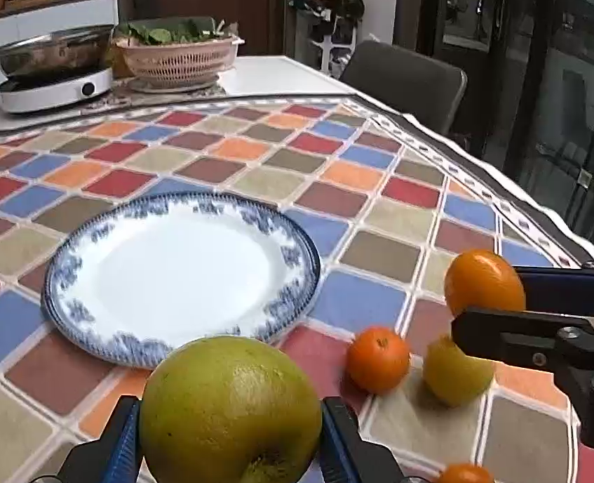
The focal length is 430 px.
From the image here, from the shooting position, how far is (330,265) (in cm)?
36.6

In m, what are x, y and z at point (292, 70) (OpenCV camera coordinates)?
(-0.001, -0.450, 1.076)

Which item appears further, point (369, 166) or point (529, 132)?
point (529, 132)

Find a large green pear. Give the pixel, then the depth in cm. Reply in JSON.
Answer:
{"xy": [230, 427], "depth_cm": 8.5}

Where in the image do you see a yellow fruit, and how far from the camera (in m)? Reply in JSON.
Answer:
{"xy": [458, 373], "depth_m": 0.234}

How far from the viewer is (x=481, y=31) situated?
248.0 centimetres

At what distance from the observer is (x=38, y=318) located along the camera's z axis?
27.7 centimetres

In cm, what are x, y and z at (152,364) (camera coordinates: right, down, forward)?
(-8.6, 7.3, 24.1)

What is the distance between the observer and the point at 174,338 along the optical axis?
0.27 m

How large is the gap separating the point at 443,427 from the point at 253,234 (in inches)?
8.98

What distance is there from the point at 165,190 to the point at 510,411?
392mm

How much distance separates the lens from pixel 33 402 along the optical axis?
21.7cm

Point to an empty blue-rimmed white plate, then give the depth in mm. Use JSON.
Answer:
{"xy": [66, 269], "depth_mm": 311}

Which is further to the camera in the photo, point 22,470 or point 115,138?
point 115,138

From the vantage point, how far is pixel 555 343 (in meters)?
0.12

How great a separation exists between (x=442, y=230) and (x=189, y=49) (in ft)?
1.86

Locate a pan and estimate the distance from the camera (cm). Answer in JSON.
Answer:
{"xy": [53, 56], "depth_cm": 66.0}

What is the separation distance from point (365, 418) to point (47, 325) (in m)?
0.23

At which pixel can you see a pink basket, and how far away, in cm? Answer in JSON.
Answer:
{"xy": [179, 57], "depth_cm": 74.0}

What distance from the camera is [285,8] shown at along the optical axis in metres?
2.23

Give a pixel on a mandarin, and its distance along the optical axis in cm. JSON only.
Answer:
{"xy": [378, 358], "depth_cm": 24.4}

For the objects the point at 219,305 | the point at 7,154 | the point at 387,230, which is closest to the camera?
the point at 219,305

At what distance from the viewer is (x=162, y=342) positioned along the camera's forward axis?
0.857ft
